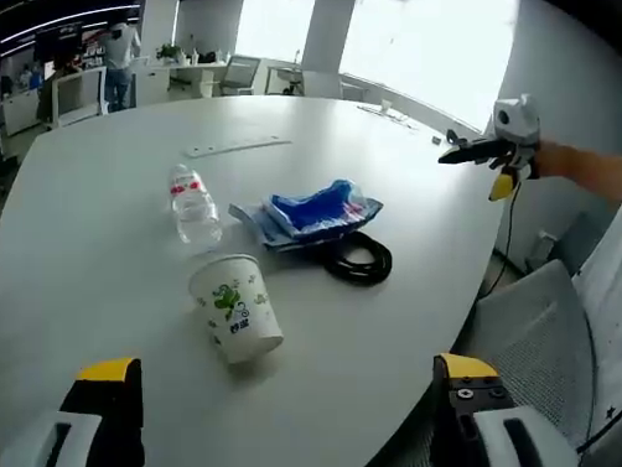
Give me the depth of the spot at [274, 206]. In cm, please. 32.1
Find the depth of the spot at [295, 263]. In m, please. 0.326
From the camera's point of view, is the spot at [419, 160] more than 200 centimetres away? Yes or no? No
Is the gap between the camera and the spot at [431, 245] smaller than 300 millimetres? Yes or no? No
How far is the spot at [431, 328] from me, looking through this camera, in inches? 11.5
